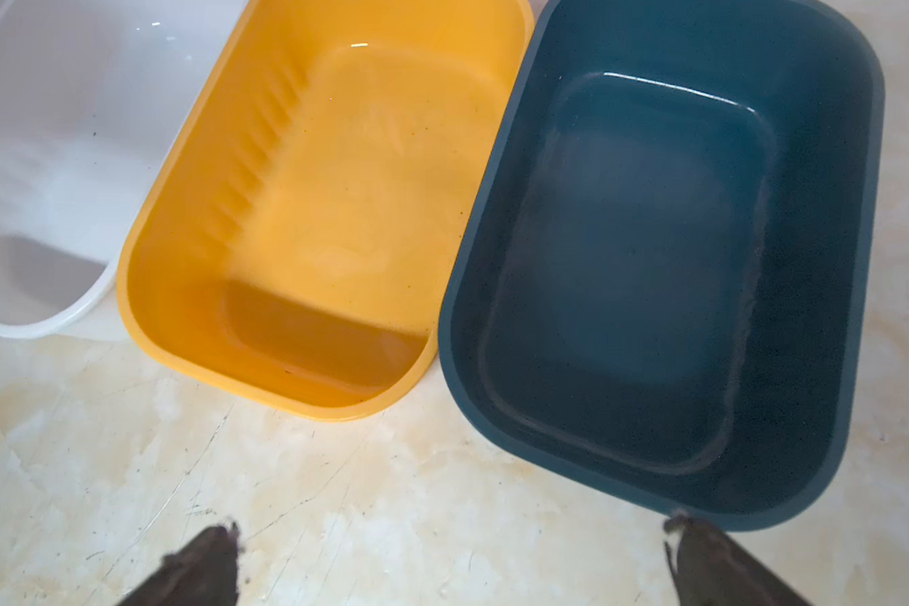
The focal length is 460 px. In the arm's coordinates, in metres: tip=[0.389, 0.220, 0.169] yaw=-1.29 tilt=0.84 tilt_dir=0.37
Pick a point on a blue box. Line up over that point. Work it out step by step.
Blue box: pixel (828, 132)
Where the gripper would land: (477, 521)
Offset right in the picture ≈ 0.188 m
Offset up in the picture ≈ 0.180 m
Picture right, in the arm's axes = (cos(yaw), sin(yaw)) = (cos(-1.29), sin(-1.29)) = (0.277, -0.961)
Picture up, in the arm's axes = (-sin(yaw), cos(yaw)) = (0.961, 0.277)
Move = offset right * picture right + offset up * picture up = 0.188 * (0.277, -0.961) + 0.180 * (0.961, 0.277) = (0.225, -0.131) m
Goal = tip + move = (0.389, 0.220) + (0.225, -0.131) = (0.614, 0.089) m
Length of the move = sqrt(0.225^2 + (-0.131)^2) = 0.260 m
Lined up before moving (within 0.02 m)? 0.260 >= 0.02, so no
